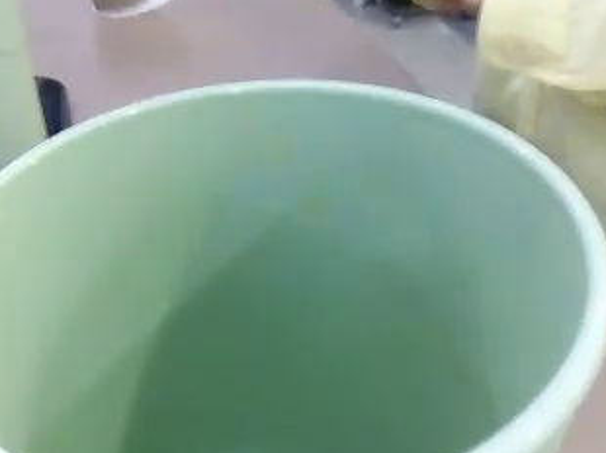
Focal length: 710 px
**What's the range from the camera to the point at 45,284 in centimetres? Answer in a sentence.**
The distance from the camera to the point at 45,284 is 11.8 cm.

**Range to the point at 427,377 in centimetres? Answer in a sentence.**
The camera sees the point at 427,377 at a depth of 14.1 cm.

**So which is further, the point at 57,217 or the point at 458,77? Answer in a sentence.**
Of the point at 57,217 and the point at 458,77, the one sitting further away is the point at 458,77.

